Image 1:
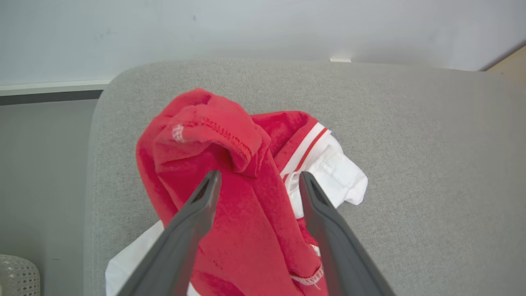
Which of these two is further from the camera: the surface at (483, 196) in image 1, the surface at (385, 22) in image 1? the surface at (385, 22) in image 1
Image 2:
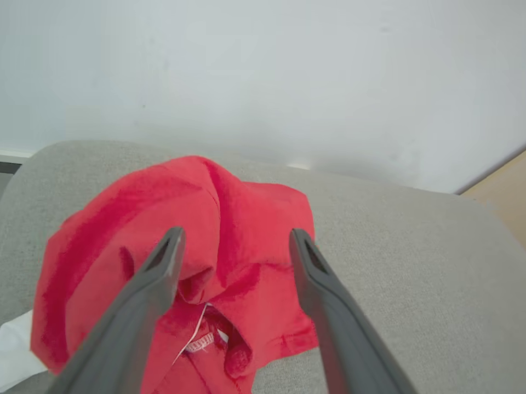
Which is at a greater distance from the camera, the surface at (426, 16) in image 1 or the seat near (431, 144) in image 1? the surface at (426, 16) in image 1
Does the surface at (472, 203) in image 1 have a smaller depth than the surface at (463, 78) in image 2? yep
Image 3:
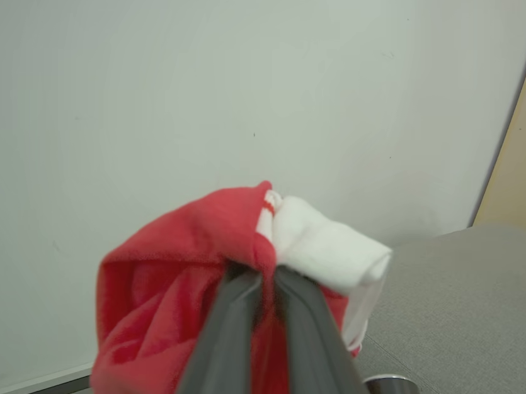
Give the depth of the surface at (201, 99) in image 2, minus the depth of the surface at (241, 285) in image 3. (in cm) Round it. 44 centimeters
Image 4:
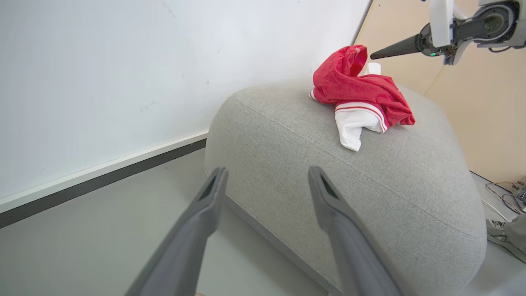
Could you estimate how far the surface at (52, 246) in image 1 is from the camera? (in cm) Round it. 41 centimeters
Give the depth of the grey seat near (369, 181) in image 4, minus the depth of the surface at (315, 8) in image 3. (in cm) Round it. -40 centimeters
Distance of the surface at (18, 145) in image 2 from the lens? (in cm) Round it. 51 centimeters
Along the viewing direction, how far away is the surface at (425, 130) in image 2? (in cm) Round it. 66 centimeters
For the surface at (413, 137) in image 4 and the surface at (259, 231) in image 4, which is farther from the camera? the surface at (259, 231) in image 4
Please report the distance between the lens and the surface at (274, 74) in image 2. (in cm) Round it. 51 centimeters
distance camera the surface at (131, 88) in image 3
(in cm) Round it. 56 centimeters
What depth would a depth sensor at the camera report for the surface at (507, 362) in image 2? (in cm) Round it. 32 centimeters
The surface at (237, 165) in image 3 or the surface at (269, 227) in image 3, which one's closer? the surface at (269, 227) in image 3
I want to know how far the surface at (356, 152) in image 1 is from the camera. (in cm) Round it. 24 centimeters
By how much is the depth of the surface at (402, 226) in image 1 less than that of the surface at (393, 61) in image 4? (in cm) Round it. 106 centimeters
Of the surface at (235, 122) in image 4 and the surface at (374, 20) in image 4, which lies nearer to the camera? the surface at (235, 122) in image 4
